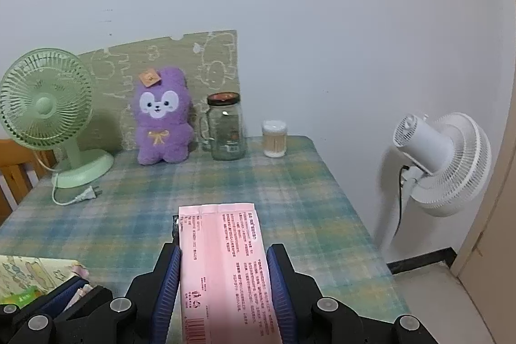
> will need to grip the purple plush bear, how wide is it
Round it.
0.12 metres
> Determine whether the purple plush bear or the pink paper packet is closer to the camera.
the pink paper packet
